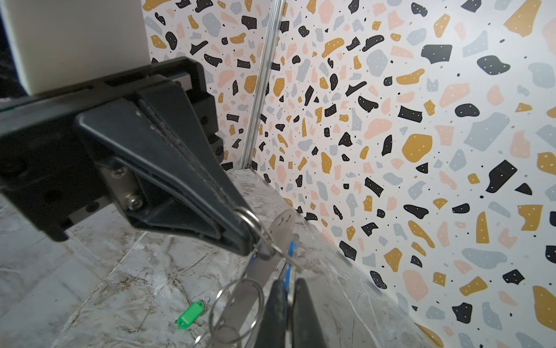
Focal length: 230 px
(1) depth of the surface at 419,62
Measure in centimeters.
Solution: Close to 47.4 cm.
(2) How far away does the surface at 479,42 sit from the point where this was shot (centimeters)?
Solution: Looks like 39.8 cm.
(3) What distance separates the surface at 192,335 from the camera (centimeters)?
Solution: 38.6 cm.
